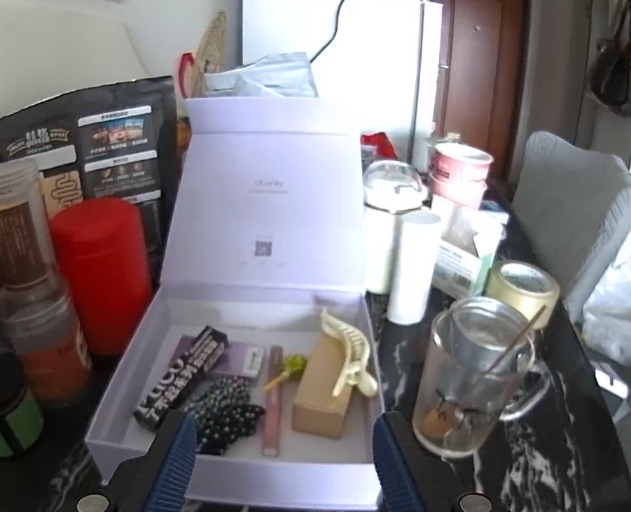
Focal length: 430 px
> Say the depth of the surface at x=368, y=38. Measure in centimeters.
98.5 cm.
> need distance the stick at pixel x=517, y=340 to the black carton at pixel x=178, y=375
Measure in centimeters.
29.7 cm.
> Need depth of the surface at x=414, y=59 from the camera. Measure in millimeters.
1005 mm.
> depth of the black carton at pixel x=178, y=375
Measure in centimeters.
36.3 cm.
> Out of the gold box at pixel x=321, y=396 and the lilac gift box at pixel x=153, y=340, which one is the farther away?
The lilac gift box.
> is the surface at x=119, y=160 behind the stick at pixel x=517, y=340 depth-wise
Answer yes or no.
Yes.
